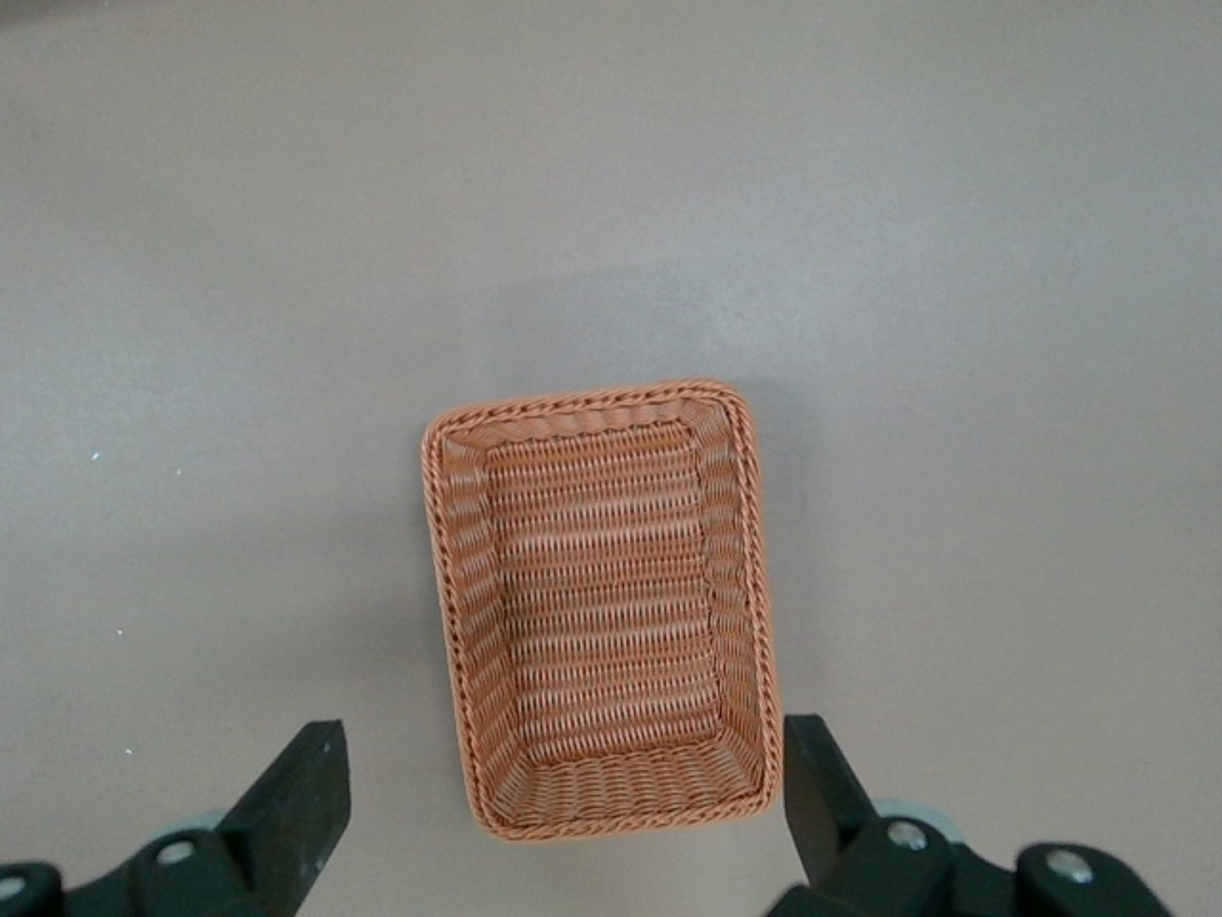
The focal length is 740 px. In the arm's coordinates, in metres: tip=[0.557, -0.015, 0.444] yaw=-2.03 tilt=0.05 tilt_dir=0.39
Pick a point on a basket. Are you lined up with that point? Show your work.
Basket: at (596, 514)
Where the gripper would land: (616, 488)
Gap right in the image ≈ -0.017 m
Gap up in the image ≈ -0.020 m
Image right, in the arm's axes = (cos(yaw), sin(yaw)) = (cos(-2.03), sin(-2.03)) = (-0.443, -0.896)
Image up, in the arm's axes = (-sin(yaw), cos(yaw)) = (0.896, -0.443)
Move = gap right * image right + gap up * image up = -0.017 * (-0.443, -0.896) + (-0.020) * (0.896, -0.443) = (-0.010, 0.024) m
Target = tip + move = (0.557, -0.015) + (-0.010, 0.024) = (0.547, 0.009) m
Distance to move = sqrt((-0.010)^2 + 0.024^2) = 0.026 m
Lined up (within 0.02 m)? 0.026 >= 0.02, so no
